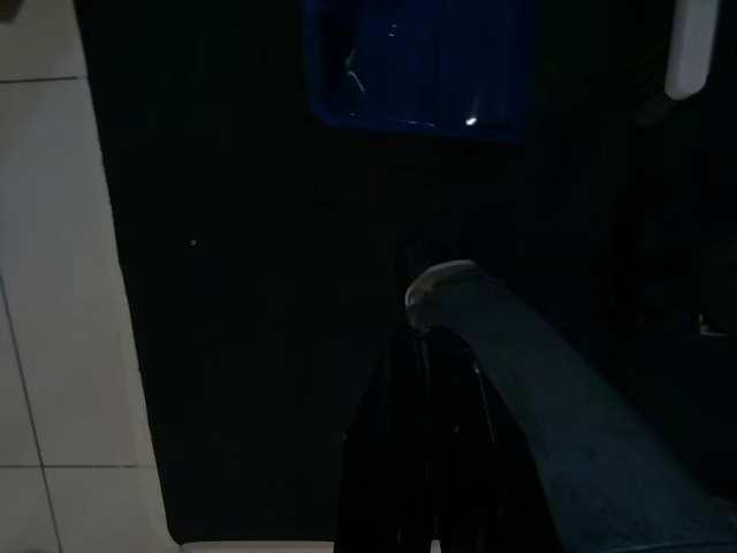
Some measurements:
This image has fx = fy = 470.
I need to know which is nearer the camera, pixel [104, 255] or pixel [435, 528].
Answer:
Checking pixel [104, 255] against pixel [435, 528], the one with less depth is pixel [435, 528].
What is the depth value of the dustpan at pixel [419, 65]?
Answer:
From where the picture was taken, the dustpan at pixel [419, 65] is about 58.0 centimeters away.
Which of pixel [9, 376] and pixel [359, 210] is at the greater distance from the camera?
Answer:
Of the two, pixel [9, 376] and pixel [359, 210], the farther is pixel [9, 376].
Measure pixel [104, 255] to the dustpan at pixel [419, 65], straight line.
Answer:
A straight line from pixel [104, 255] to the dustpan at pixel [419, 65] would be 50.5 centimeters long.
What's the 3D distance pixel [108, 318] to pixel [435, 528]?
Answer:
The distance of pixel [108, 318] from pixel [435, 528] is about 73.7 centimeters.
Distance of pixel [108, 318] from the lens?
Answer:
In this image, the depth of pixel [108, 318] is roughly 68.7 centimeters.
